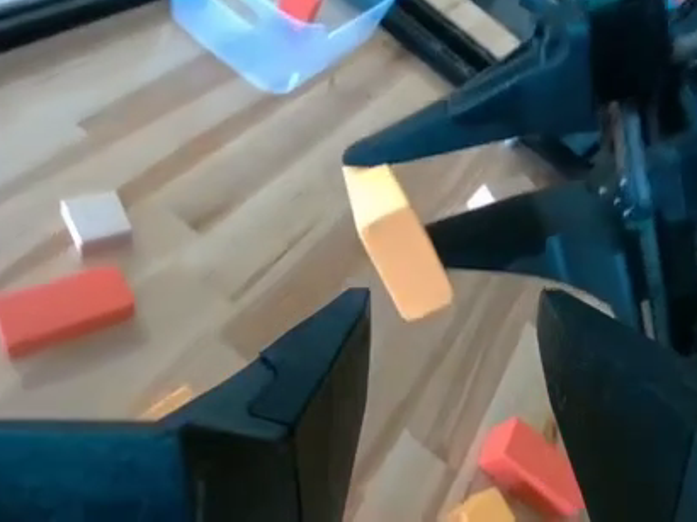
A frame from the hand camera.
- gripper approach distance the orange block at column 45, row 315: 14.7 centimetres.
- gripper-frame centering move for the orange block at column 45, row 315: 19.8 centimetres left, then 8.5 centimetres down.
